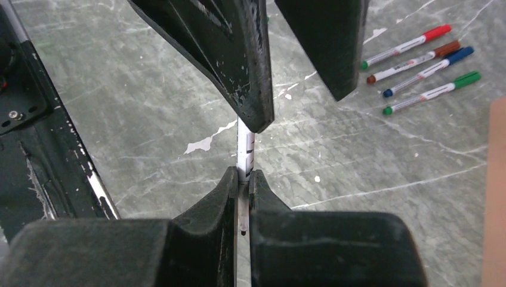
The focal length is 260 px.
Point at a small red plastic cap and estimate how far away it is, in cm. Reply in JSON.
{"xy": [434, 33], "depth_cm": 35.4}
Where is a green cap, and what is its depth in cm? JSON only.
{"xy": [471, 77], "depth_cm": 33.9}
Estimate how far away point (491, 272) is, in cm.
28.4
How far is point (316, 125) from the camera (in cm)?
33.3
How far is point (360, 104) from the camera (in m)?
0.340
